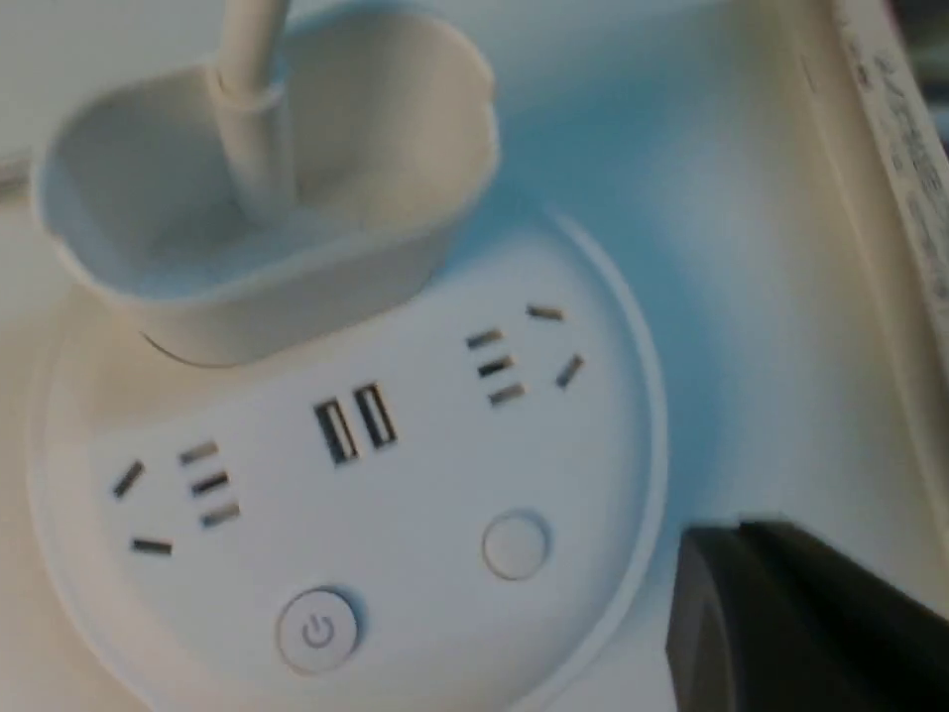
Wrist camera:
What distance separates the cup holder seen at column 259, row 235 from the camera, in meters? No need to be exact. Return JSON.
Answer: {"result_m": 0.20}
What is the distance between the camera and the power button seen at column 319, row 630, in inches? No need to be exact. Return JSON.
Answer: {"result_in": 7}
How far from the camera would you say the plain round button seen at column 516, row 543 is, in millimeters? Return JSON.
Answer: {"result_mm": 193}
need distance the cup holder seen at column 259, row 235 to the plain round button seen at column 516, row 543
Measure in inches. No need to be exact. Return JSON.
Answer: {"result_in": 3}
